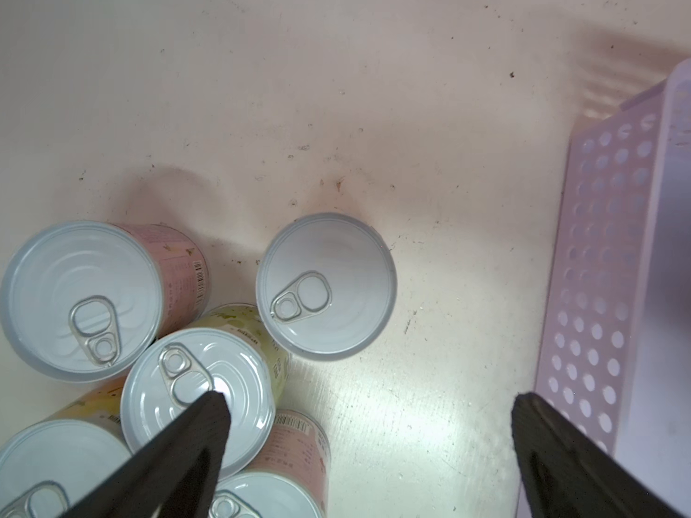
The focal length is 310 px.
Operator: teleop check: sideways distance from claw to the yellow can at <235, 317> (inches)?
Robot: Left: 3.1 in
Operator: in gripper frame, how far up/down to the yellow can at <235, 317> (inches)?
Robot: Down: 1.5 in
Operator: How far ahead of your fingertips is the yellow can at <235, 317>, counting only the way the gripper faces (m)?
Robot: 0.083 m
